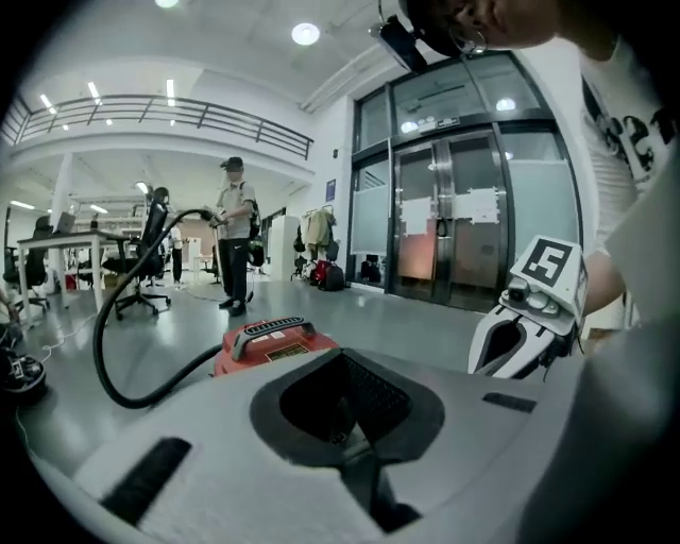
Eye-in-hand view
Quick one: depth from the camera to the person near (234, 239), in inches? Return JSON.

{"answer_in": 55.8}

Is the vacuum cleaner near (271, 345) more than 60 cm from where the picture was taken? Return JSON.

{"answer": false}

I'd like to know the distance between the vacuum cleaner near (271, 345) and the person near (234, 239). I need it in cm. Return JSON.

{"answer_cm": 157.1}

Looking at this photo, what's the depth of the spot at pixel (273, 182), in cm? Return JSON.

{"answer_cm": 362.2}

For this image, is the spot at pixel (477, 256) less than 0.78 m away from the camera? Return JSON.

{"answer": false}

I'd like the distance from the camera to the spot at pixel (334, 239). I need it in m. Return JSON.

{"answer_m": 2.735}

